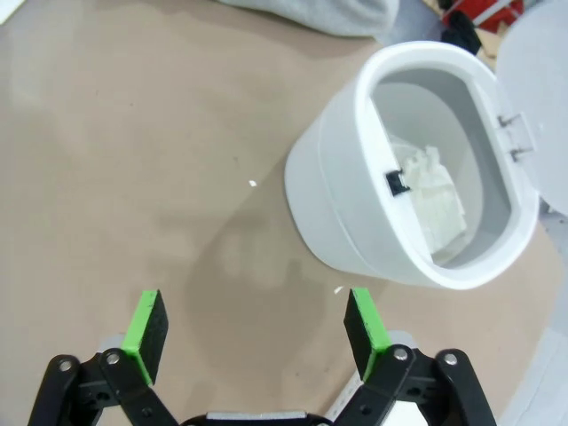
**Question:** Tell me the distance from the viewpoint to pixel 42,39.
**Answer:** 21.6 cm

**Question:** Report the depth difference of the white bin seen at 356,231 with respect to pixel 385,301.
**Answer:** -10.7 cm

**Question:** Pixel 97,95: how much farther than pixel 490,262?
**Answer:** 7.7 cm

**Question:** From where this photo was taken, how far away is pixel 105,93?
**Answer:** 23.2 cm

